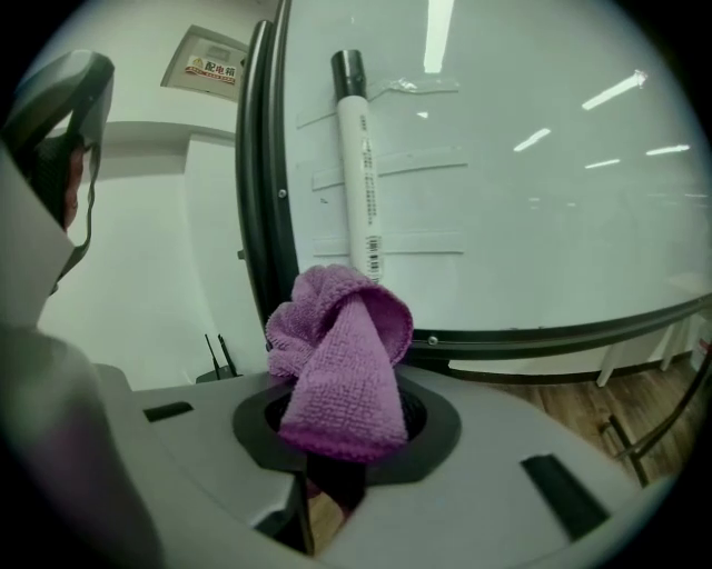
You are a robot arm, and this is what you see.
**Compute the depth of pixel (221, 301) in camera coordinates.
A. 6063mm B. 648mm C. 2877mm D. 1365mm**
B

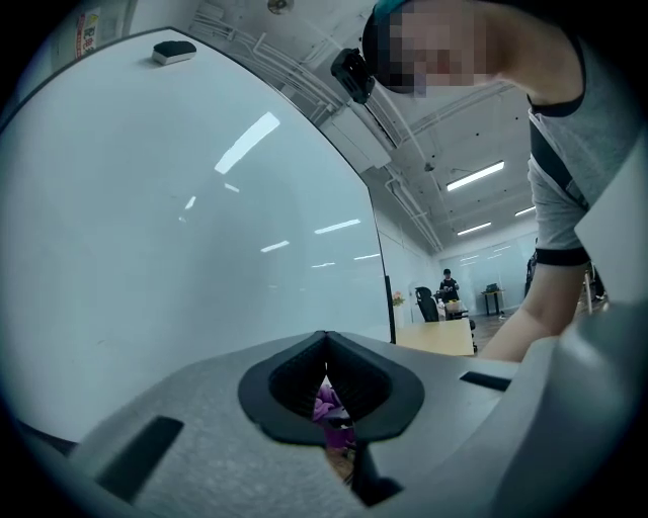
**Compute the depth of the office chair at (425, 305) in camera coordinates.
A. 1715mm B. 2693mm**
A

